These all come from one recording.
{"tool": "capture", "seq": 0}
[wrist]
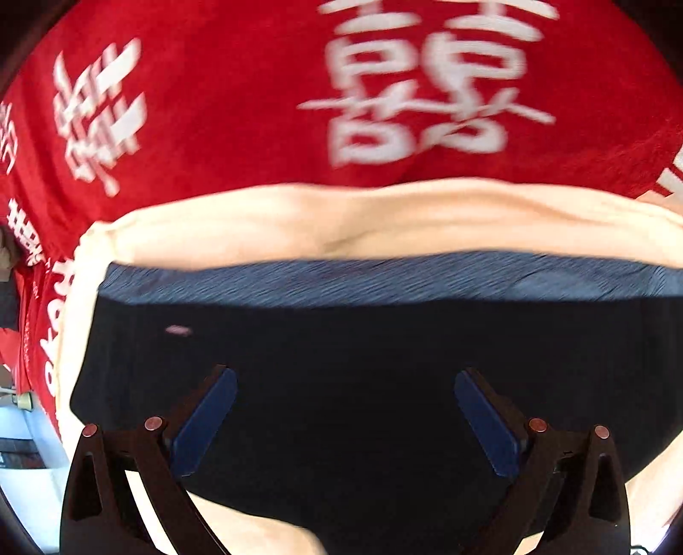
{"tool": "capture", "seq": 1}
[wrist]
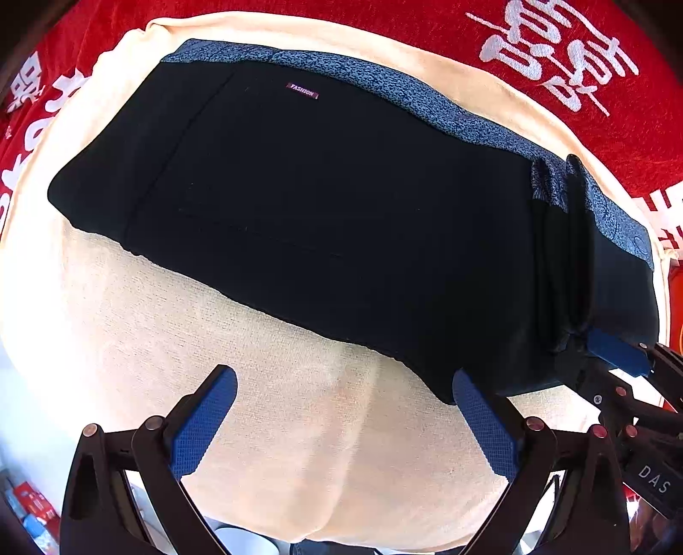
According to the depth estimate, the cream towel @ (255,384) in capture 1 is 164 mm from the camera.
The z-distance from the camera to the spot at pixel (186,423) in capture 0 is 65 mm.
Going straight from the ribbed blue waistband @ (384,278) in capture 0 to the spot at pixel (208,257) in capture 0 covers 149 mm.
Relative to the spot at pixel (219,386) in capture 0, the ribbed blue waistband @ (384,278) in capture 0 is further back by 73 mm.
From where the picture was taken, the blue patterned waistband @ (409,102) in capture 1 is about 174 mm away.
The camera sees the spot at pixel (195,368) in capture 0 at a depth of 169 mm.
